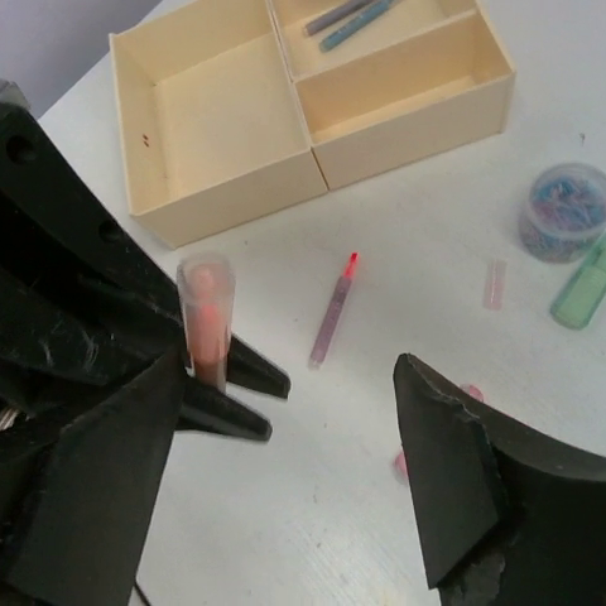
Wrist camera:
Q1. what sideways move puts the gripper in line with the tray seen at (232,215)? (in cm) Just the number. Use signs: + is right.
A1. -6.6

Q2. How far does the TCP still need to travel forward to reach the level of the tray seen at (232,215)? (in cm) Just the number.
A2. 27.6

